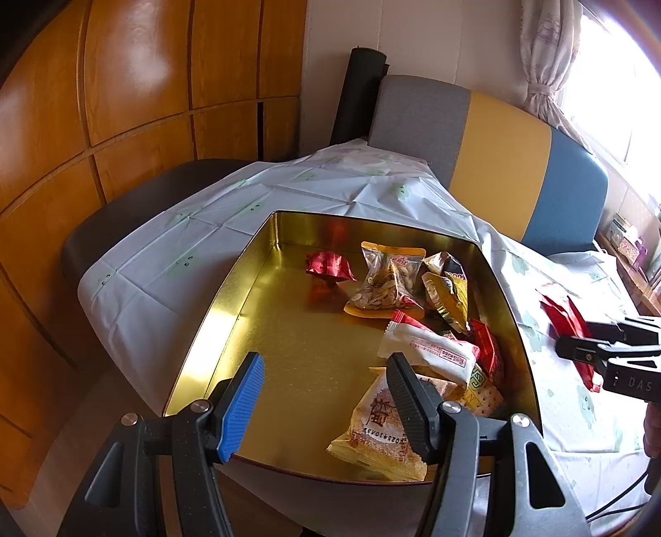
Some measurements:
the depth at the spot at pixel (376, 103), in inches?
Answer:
33.0 in
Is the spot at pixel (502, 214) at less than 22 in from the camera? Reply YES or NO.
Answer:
NO
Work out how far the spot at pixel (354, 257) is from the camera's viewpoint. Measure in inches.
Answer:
12.8 in
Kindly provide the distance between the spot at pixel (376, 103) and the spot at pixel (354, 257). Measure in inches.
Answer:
35.9 in
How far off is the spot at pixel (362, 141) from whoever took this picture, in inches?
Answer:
36.2 in
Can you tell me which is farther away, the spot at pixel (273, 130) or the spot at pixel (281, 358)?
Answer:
The spot at pixel (273, 130)
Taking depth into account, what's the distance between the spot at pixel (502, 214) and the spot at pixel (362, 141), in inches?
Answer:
25.4 in
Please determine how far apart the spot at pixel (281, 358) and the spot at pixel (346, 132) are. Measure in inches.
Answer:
43.2 in
